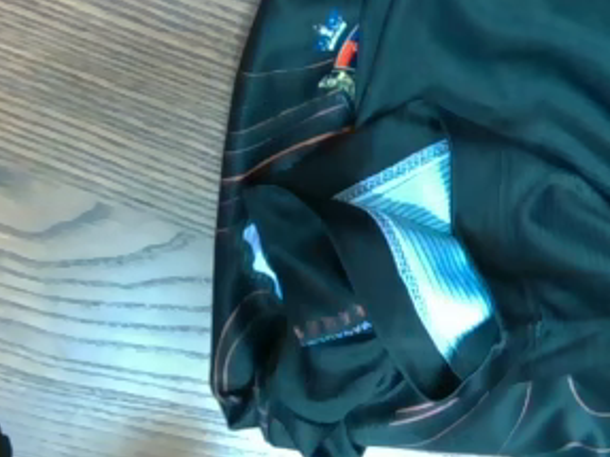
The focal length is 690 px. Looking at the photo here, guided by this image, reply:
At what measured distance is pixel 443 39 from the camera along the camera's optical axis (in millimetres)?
212

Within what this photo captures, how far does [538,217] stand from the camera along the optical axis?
0.228m

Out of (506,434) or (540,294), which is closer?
(540,294)

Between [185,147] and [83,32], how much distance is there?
4.9 cm

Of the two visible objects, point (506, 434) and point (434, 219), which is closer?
point (434, 219)

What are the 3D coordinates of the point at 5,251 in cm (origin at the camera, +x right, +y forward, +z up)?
(-10.9, 25.7, -0.8)

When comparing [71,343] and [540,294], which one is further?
[71,343]

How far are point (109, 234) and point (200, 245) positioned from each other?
0.108ft

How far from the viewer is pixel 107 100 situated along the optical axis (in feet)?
0.771

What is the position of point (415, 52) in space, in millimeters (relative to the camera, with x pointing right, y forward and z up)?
(35, 214, 55)

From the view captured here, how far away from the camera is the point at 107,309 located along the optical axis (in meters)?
0.264

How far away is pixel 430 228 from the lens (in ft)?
0.759

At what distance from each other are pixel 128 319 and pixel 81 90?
0.087m

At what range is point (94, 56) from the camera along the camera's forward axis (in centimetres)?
23.0

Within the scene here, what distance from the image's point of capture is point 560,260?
9.16 inches

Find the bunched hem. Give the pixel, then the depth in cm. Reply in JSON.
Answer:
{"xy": [339, 402], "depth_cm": 24.6}

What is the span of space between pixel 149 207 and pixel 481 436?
149 mm

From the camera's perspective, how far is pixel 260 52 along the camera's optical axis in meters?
0.218
